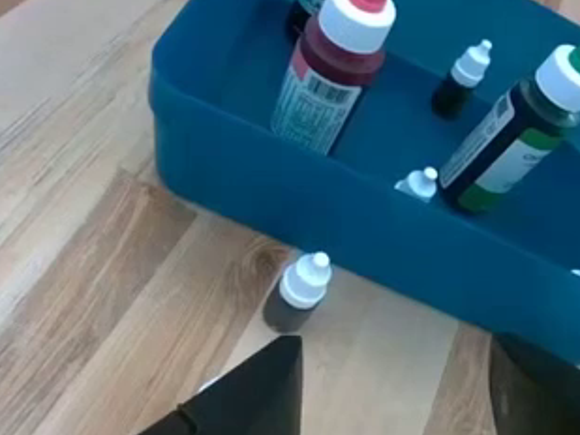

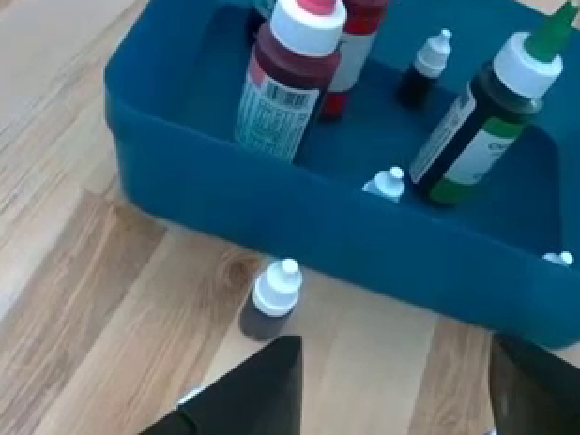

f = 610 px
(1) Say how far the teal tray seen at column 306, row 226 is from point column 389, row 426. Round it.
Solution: 9 centimeters.
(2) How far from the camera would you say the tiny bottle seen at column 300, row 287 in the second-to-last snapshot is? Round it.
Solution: 24 centimeters.
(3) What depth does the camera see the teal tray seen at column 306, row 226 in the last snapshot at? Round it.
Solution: 26 centimeters.
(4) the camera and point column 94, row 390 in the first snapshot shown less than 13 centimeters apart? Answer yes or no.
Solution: No.
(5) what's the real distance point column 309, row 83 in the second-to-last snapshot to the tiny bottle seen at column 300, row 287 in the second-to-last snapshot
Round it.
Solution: 8 centimeters.
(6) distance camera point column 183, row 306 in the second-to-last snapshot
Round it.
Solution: 25 centimeters.
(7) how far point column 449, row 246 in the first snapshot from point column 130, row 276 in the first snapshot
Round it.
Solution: 13 centimeters.
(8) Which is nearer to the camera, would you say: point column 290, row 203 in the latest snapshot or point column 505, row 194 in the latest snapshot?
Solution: Point column 290, row 203 in the latest snapshot.
